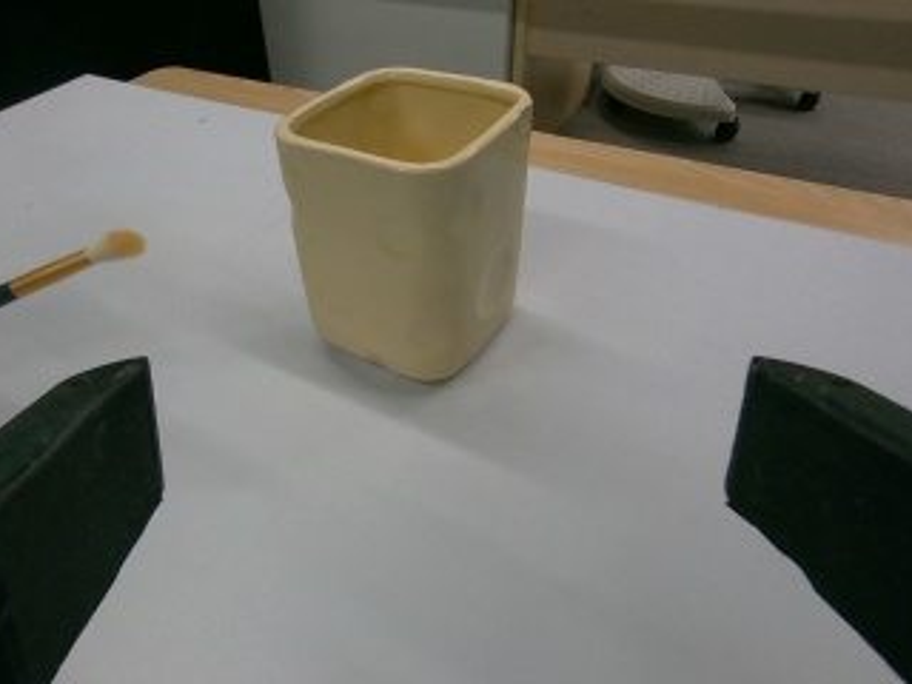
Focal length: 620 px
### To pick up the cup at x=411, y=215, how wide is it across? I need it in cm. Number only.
9.5

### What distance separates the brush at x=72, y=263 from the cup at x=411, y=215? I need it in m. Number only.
0.126

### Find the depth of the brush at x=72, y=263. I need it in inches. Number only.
9.0

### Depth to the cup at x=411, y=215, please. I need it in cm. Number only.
21.5

